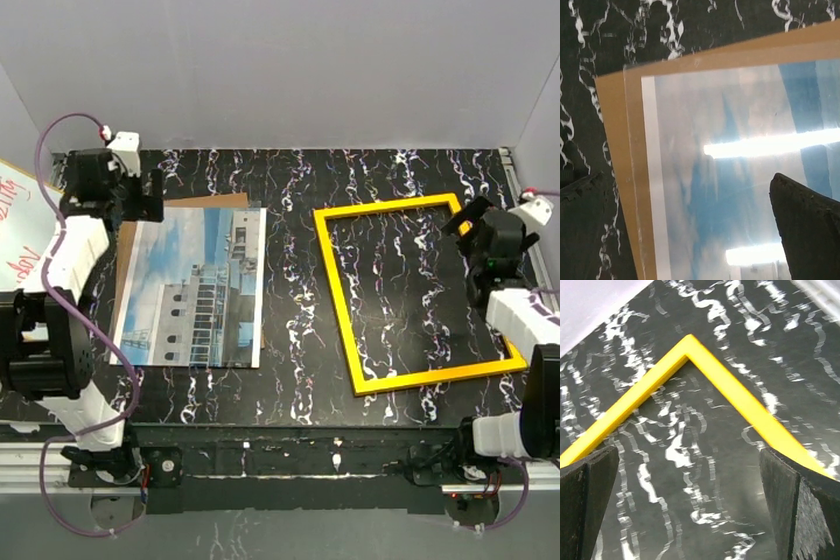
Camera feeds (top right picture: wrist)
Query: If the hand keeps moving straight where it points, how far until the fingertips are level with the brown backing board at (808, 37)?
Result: Estimated 7.8 in.
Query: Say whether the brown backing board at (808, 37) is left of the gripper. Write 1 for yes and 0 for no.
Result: 0
